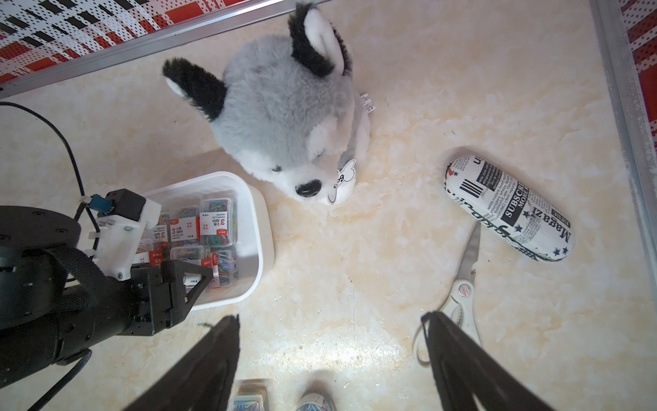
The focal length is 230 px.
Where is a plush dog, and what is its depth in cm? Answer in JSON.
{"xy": [284, 112], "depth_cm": 14.5}
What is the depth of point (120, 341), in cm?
40.4
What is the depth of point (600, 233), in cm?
28.8
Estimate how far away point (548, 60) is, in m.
0.311
